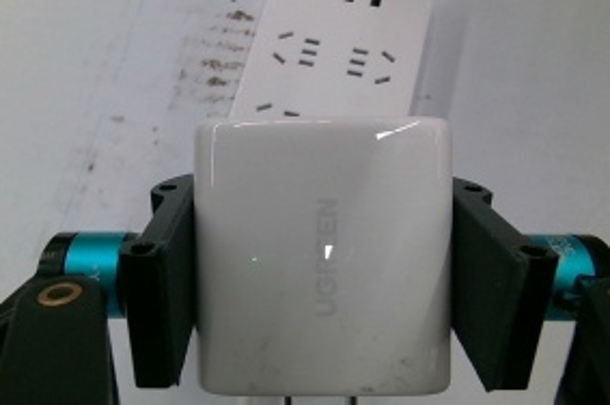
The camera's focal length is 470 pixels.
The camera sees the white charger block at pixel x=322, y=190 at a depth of 8.9 centimeters.
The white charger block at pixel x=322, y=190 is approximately 4.8 centimeters in width.
